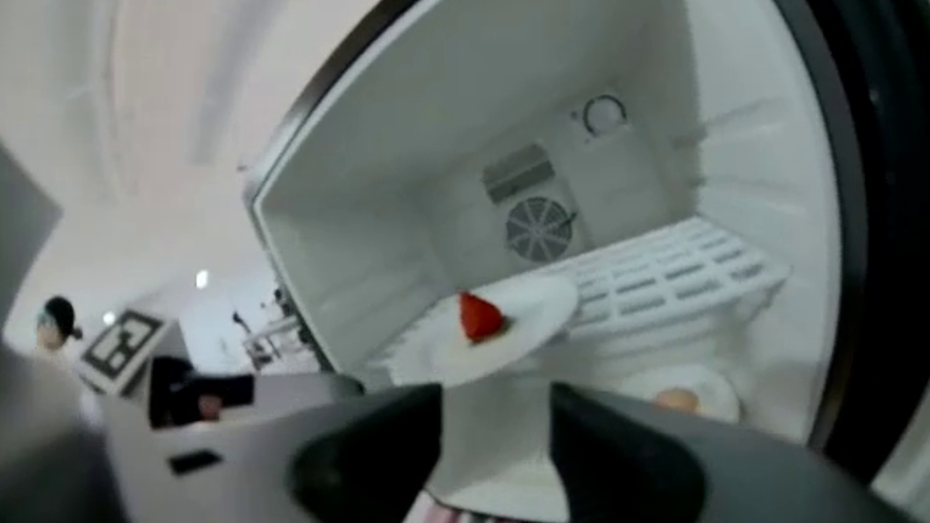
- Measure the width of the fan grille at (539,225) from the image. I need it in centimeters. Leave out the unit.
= 8.1
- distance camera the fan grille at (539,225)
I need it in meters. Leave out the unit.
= 0.317
